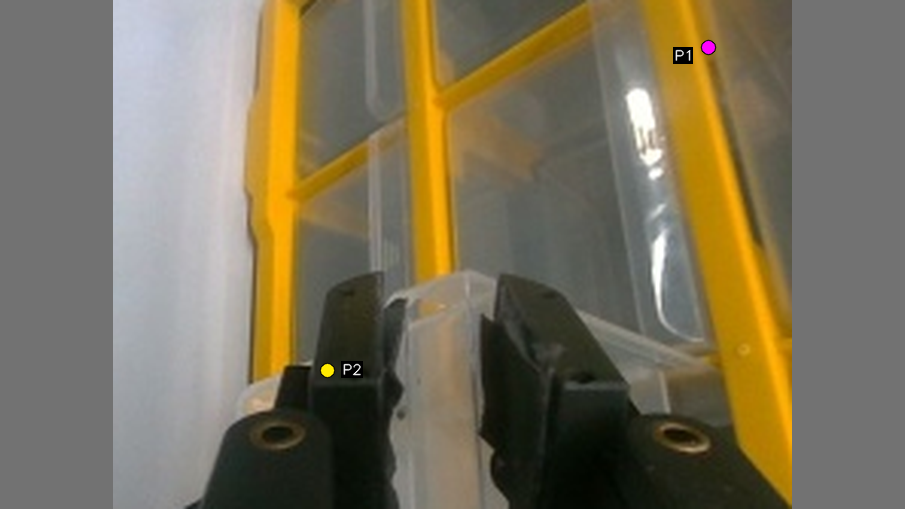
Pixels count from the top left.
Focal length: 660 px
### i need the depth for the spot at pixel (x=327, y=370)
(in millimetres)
80

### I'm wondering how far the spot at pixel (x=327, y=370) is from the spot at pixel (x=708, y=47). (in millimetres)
162

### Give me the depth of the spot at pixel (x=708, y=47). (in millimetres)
197

